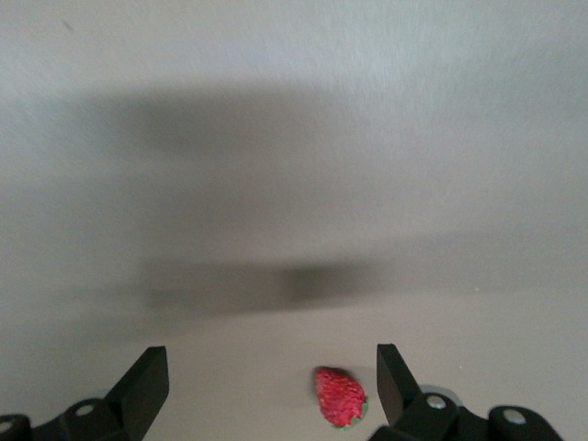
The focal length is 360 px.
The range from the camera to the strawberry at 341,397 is 22.4 centimeters.
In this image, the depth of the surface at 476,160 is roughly 19.1 centimeters.
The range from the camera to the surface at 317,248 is 20.7 centimeters.
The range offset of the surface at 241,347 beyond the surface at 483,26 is 6.4 centimeters.
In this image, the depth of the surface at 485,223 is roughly 20.3 centimeters.
